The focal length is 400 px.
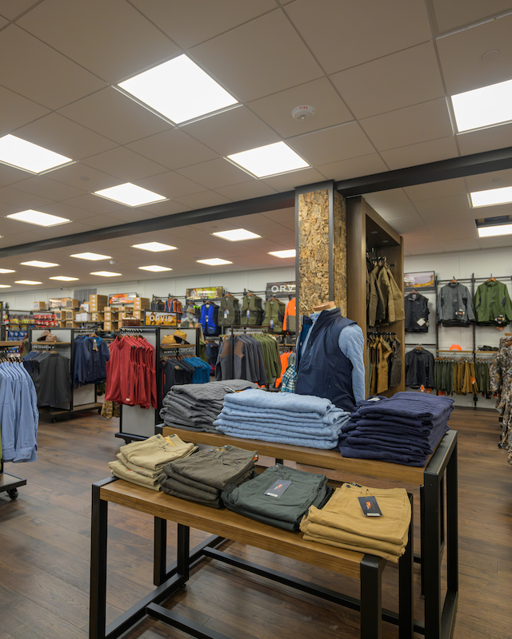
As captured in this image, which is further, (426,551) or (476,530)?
(476,530)

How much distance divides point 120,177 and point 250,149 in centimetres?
163

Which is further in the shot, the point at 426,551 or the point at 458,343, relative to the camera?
the point at 458,343

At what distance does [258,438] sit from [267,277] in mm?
8896

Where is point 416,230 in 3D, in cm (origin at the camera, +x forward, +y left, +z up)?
(650, -264, 147)

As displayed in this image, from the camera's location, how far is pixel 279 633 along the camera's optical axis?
6.17 feet

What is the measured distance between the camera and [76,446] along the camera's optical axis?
503 centimetres

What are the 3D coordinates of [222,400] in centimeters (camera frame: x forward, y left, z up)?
(194, 16, -40)

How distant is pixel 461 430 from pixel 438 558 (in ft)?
17.4

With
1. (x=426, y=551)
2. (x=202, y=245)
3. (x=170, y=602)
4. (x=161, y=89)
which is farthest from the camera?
(x=202, y=245)

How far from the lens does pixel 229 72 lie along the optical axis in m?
2.63

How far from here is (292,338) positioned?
27.0 ft

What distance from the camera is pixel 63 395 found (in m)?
6.42

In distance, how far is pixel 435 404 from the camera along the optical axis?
1721 millimetres

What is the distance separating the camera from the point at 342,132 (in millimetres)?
3420

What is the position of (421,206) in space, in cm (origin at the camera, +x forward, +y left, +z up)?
(530, -221, 152)

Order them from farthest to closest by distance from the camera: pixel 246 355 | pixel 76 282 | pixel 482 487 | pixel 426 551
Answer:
pixel 76 282 → pixel 246 355 → pixel 482 487 → pixel 426 551

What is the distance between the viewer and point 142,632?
1.90 meters

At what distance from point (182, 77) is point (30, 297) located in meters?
16.4

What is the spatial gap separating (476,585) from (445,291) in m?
6.54

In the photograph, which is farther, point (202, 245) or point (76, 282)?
point (76, 282)

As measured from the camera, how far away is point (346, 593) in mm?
2188

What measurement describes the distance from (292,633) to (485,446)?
170 inches
